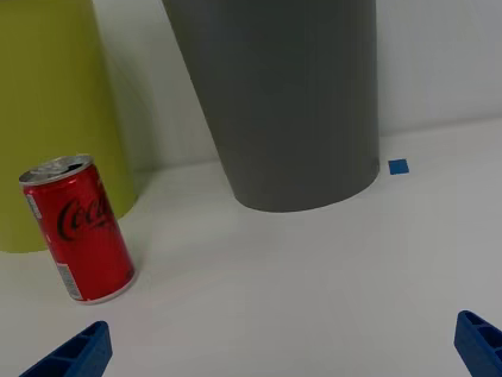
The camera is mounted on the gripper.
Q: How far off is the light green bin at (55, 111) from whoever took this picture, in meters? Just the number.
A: 0.419
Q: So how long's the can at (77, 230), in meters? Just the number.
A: 0.111
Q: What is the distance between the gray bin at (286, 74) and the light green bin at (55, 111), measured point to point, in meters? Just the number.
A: 0.214
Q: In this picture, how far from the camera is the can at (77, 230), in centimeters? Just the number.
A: 32.8
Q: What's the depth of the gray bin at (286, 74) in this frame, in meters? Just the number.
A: 0.373
